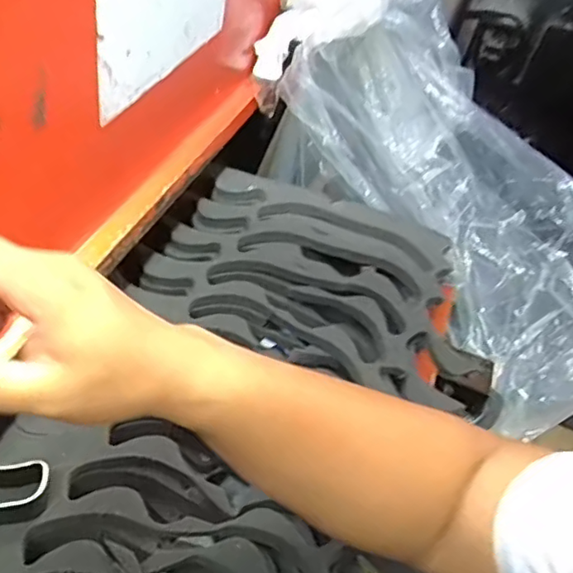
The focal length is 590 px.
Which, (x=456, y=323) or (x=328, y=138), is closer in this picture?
(x=328, y=138)

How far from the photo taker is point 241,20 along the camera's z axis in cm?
77.9

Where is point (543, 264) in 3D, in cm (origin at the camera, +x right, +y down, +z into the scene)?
(34.4, -2.7, 87.3)

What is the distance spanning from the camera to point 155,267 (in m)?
0.64

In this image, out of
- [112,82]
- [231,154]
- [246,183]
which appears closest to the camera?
[112,82]

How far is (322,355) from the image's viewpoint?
0.62m

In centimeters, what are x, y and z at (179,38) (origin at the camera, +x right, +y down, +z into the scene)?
(-10.0, -22.6, 55.9)

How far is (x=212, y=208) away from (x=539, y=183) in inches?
18.41

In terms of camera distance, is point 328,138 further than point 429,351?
Yes

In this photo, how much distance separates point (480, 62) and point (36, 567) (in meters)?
1.75

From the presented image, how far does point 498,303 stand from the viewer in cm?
85.5

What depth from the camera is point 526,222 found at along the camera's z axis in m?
0.89

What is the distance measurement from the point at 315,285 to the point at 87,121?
1.033ft

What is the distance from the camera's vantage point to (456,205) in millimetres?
875

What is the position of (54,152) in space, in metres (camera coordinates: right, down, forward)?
(-0.165, -0.095, 0.412)

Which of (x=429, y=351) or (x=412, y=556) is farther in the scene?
(x=429, y=351)

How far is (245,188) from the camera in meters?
0.77

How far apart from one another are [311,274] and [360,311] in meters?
0.07

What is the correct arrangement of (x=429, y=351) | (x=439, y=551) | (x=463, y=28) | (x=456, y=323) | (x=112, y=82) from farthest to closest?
(x=463, y=28)
(x=456, y=323)
(x=429, y=351)
(x=112, y=82)
(x=439, y=551)

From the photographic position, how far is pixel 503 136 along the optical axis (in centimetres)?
87.1

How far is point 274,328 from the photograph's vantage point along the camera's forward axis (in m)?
0.64

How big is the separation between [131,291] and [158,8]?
0.26 m

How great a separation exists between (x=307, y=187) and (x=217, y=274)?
21.8cm
